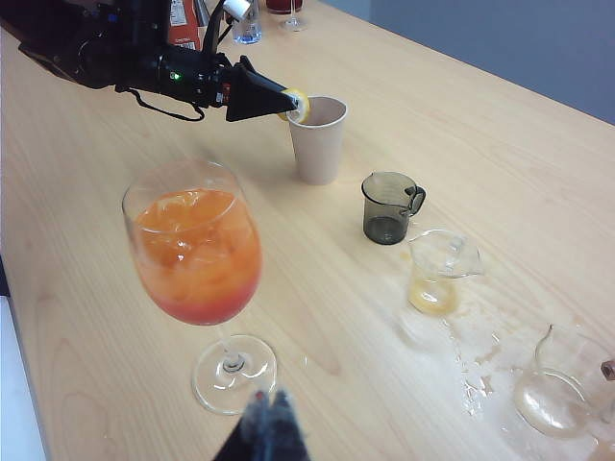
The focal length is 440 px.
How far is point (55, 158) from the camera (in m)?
0.63
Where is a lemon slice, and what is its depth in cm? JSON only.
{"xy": [300, 114], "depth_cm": 54.3}
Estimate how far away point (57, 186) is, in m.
0.58
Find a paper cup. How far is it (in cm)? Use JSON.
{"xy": [317, 136], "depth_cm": 50.7}
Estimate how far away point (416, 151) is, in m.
0.62
